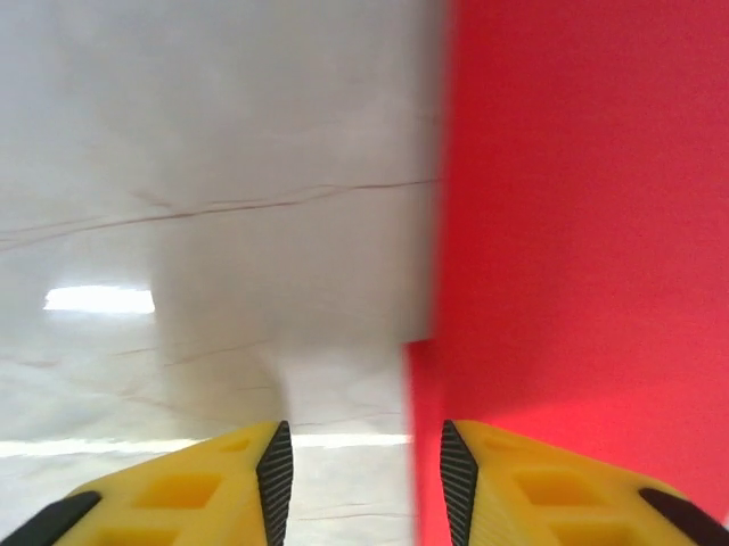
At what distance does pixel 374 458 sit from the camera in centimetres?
10.6

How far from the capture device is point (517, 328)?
94 mm

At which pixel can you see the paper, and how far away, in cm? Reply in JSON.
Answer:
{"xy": [581, 226], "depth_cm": 8.6}

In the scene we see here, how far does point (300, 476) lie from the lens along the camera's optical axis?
105 millimetres

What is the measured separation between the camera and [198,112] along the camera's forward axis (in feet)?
0.217

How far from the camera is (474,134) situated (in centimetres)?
7.4

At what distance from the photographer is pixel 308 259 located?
0.262 feet

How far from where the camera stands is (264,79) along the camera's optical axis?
0.215 ft

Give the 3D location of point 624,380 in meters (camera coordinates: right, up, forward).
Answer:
(0.064, -0.025, 0.107)

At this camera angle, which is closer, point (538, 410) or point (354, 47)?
point (354, 47)

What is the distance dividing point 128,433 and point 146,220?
0.048 meters

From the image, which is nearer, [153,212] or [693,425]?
[153,212]

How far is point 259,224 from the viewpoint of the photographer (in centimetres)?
7.5

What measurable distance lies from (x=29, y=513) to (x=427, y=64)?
0.399ft

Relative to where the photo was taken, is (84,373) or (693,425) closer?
(84,373)

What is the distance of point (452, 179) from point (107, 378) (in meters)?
0.074

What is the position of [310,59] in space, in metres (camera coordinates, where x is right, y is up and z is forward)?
(-0.007, 0.032, 0.065)

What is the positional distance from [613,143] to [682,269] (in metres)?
0.036
